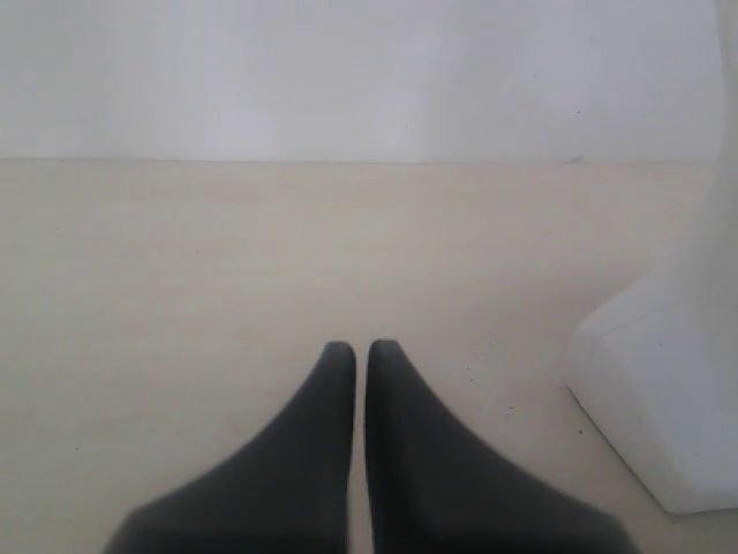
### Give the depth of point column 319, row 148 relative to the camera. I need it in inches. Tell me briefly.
The distance between the lens and point column 319, row 148 is 25.2in.

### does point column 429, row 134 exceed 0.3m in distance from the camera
Yes.

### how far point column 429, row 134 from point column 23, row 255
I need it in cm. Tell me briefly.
The vector from point column 429, row 134 to point column 23, row 255 has a length of 41.9cm.

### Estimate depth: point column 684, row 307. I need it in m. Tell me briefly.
From the viewpoint of this photo, point column 684, row 307 is 0.291m away.

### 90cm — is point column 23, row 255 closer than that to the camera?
Yes.

